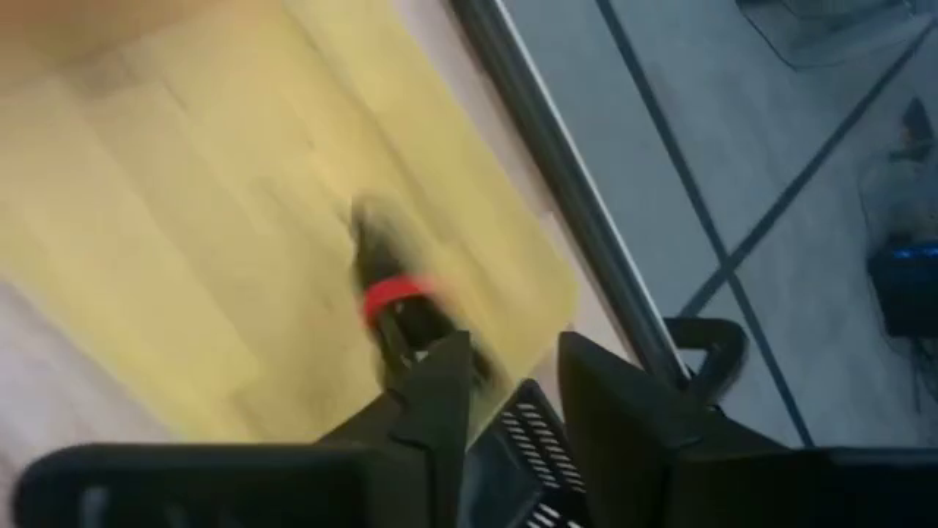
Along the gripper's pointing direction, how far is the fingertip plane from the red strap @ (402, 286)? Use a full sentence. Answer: The fingertips would draw level with the red strap @ (402, 286) after a forward move of 168 mm.
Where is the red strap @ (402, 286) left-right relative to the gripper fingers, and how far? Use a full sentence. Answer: To line the gripper up with the red strap @ (402, 286), it needs to move 52 mm left.
